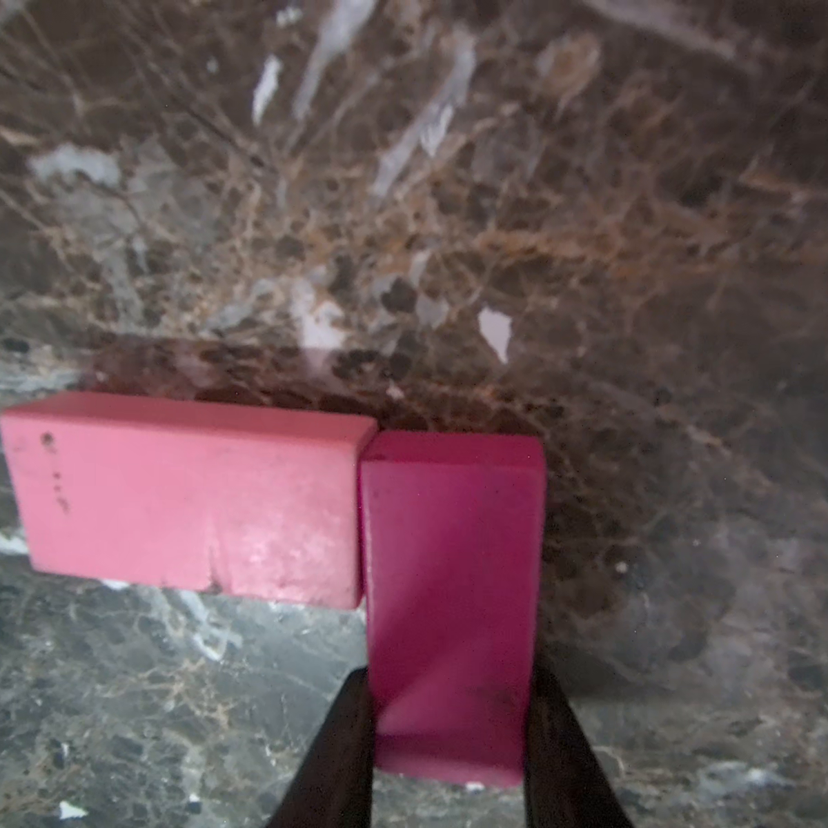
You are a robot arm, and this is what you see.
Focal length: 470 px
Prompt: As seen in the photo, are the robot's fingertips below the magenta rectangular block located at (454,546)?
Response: Yes.

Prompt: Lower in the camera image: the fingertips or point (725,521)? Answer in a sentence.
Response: In the camera image, the fingertips appear lower than point (725,521).

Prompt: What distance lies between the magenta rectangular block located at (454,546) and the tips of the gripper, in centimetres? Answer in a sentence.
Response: The Euclidean distance from the gripper fingertips to the magenta rectangular block located at (454,546) is 3.9 cm.

